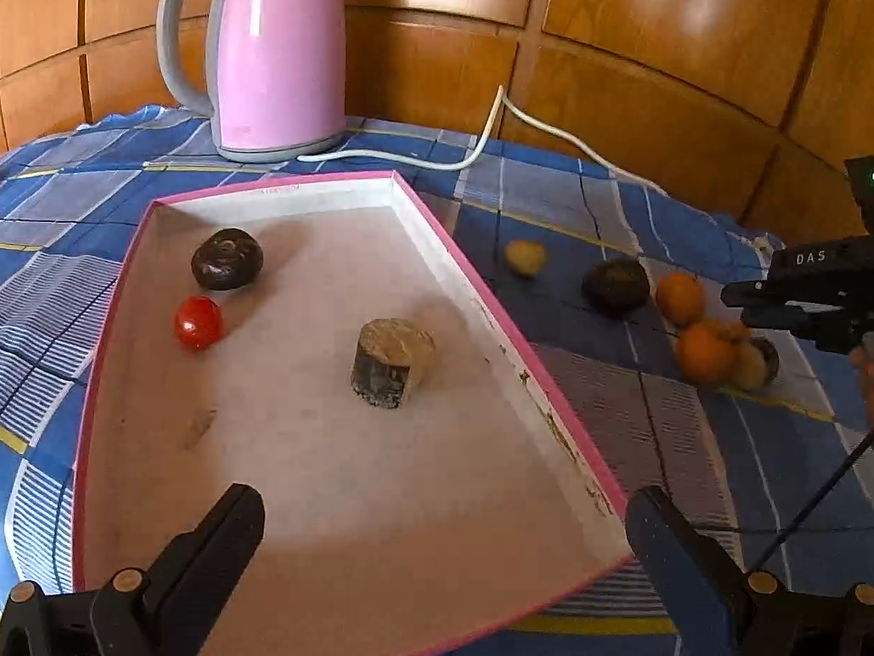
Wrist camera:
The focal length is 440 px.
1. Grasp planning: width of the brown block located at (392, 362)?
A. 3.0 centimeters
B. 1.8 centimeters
A
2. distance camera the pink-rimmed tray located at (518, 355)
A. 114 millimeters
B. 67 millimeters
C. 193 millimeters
C
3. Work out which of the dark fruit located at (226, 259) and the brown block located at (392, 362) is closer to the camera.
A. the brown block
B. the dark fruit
A
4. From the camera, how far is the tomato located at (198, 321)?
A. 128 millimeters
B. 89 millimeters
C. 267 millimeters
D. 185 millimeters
D
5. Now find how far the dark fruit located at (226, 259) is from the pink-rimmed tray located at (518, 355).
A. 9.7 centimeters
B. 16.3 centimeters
B
